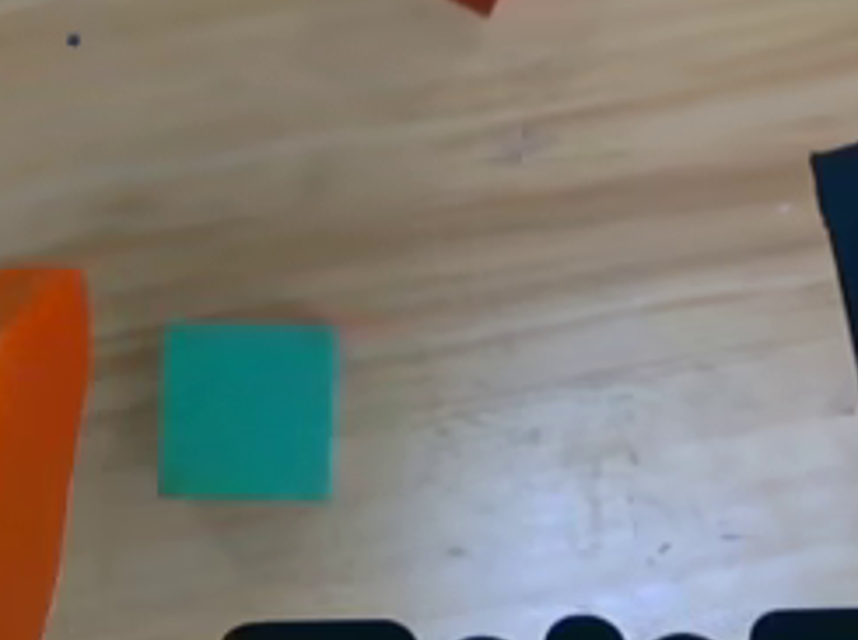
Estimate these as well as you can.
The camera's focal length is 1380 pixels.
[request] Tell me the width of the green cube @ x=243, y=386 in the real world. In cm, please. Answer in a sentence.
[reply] It measures about 4.0 cm.
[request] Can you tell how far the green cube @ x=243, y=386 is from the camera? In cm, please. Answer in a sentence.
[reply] That's 32.0 cm.
